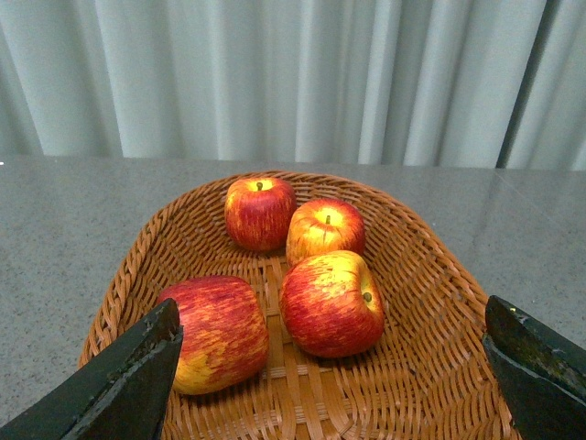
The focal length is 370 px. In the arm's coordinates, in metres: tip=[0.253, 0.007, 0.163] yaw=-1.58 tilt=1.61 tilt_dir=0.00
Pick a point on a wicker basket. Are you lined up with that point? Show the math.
Wicker basket: at (431, 274)
Going straight down, the gripper lands: below the picture
Error right in the picture: about 0.098 m
Error up in the picture: about 0.144 m
Picture right, in the arm's axes = (cos(yaw), sin(yaw)) = (cos(-1.58), sin(-1.58)) = (-0.009, -1.000)
Picture up, in the arm's axes = (-sin(yaw), cos(yaw)) = (1.000, -0.009)
Move = error right * picture right + error up * picture up = 0.098 * (-0.009, -1.000) + 0.144 * (1.000, -0.009) = (0.143, -0.099) m
Target = tip + move = (0.253, 0.007) + (0.143, -0.099) = (0.396, -0.092) m
Distance to move = sqrt(0.143^2 + (-0.099)^2) = 0.174 m
Lined up (within 0.02 m)? 0.174 >= 0.02, so no
